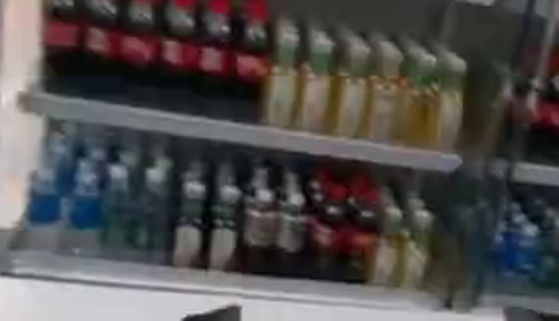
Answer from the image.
Query: How much is the distance from point x=347, y=154 to point x=148, y=95?
[A] 0.61 meters
[B] 0.41 meters
Result: B
Query: What distance separates point x=34, y=60 from the camera?
[A] 0.72 meters
[B] 0.40 meters
[C] 1.30 meters
Result: C
Query: Point x=347, y=154 is how far from the camera?
[A] 2.71 meters
[B] 1.33 meters
Result: B
Query: So how far is point x=294, y=249 from point x=213, y=89?
[A] 0.25 meters
[B] 0.38 meters
Result: B
Query: Distance, point x=477, y=276 to point x=58, y=30?
[A] 1.62 meters
[B] 0.98 meters
[C] 0.59 meters
Result: B
Query: Say the depth of point x=58, y=30.
[A] 0.58 meters
[B] 2.64 meters
[C] 0.27 meters
[D] 1.24 meters
Result: D
Query: If I'm looking through this camera, how far away is point x=213, y=89?
[A] 2.66 meters
[B] 5.38 meters
[C] 1.32 meters
Result: C
